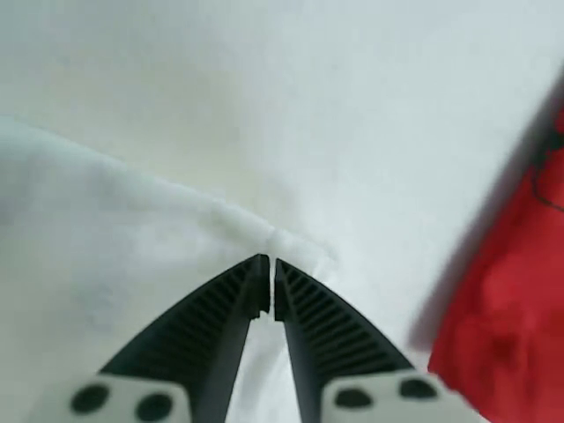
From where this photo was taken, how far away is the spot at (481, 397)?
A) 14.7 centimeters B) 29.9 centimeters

A

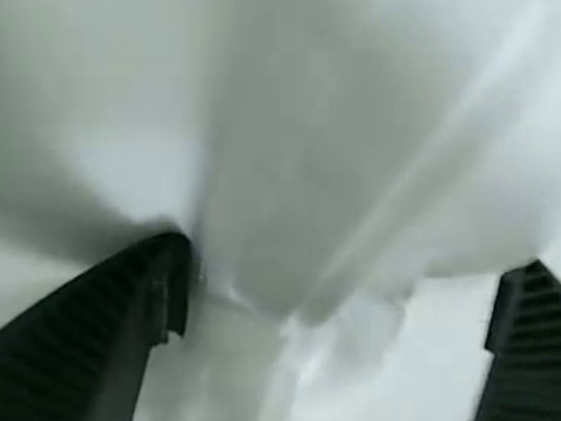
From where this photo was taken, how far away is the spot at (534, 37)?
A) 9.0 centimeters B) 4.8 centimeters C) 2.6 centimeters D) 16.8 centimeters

A

